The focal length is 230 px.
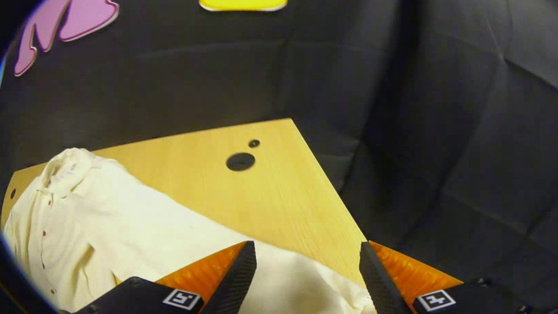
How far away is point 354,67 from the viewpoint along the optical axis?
474 millimetres

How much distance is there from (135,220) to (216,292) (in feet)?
0.897

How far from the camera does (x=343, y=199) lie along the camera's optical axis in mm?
720

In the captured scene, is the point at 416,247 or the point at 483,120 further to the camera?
the point at 416,247

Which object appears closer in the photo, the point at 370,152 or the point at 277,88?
the point at 277,88

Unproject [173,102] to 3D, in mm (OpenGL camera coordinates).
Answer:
(-229, 130, -420)

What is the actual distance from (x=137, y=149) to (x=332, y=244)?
1.511 feet

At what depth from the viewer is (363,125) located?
1.884ft

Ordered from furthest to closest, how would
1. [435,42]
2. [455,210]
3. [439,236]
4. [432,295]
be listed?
[439,236] > [455,210] > [435,42] > [432,295]

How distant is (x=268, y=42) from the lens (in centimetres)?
38.8

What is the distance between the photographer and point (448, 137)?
360 millimetres

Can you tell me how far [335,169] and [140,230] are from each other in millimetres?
564

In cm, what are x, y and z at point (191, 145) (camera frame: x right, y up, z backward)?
(-19.1, 2.9, -45.0)

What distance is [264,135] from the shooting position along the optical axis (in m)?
0.480

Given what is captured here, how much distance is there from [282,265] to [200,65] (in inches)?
16.04

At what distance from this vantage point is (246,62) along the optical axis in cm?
40.8

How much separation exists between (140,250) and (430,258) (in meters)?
0.670

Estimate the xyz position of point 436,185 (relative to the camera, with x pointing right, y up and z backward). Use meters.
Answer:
(0.357, -0.075, -0.404)

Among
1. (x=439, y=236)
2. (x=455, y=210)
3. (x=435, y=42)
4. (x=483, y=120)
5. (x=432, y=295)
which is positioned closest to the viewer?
(x=432, y=295)

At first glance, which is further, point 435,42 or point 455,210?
point 455,210

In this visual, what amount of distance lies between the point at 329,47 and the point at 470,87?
0.322 m

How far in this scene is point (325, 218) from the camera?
0.957ft

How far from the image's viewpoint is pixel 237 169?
0.385m
